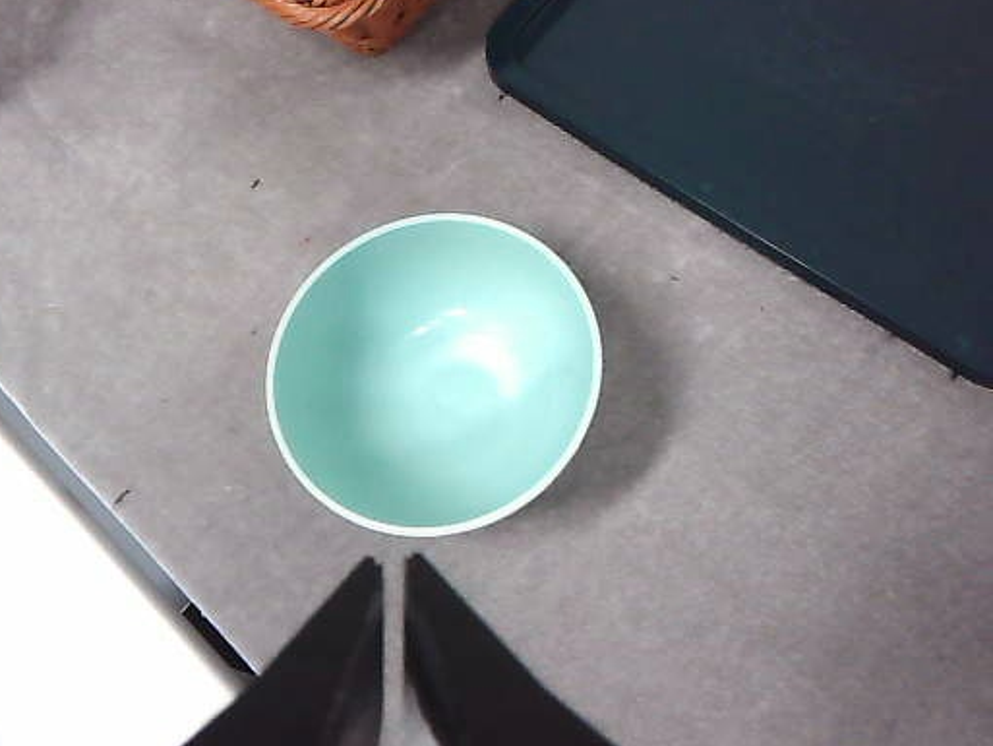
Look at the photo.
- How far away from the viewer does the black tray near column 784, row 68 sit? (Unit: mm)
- Around 366 mm
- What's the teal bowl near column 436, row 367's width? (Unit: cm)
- Around 11.9 cm
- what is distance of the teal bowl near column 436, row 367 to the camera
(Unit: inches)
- Around 14.1 in
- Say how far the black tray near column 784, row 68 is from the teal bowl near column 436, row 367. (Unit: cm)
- Around 19.1 cm
